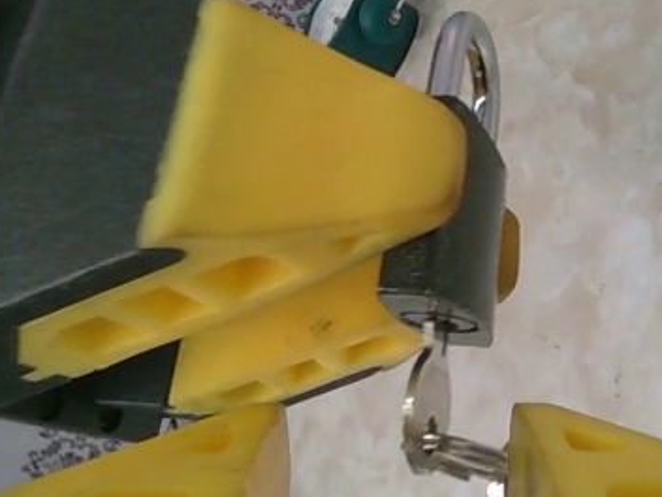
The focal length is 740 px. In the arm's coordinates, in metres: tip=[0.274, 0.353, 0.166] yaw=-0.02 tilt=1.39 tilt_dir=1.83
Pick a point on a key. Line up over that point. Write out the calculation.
Key: at (425, 398)
Going straight down, the gripper lands at: (432, 449)
Offset right in the image ~ 0.000 m
Offset up in the image ~ 0.007 m
Image right, in the arm's axes = (cos(yaw), sin(yaw)) = (cos(-0.02), sin(-0.02)) = (1.000, -0.020)
Image up, in the arm's axes = (-sin(yaw), cos(yaw)) = (0.020, 1.000)
Move = offset right * image right + offset up * image up = 0.000 * (1.000, -0.020) + 0.007 * (0.020, 1.000) = (0.000, 0.007) m
New position = tip + move = (0.274, 0.353) + (0.000, 0.007) = (0.274, 0.360) m
Distance to move = sqrt(0.000**2 + 0.007**2) = 0.007 m
Lined up before the move (within 0.02 m)? 0.007 < 0.02, so yes
